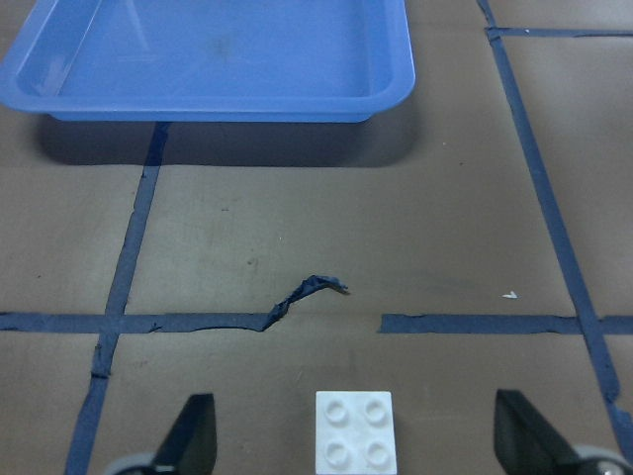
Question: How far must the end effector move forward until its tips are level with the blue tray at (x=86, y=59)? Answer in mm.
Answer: About 203 mm.

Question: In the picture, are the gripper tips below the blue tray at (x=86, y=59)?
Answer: Yes.

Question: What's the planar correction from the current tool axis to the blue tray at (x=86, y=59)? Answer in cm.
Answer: The gripper should go 18.7 cm to the left and 17.0 cm up.

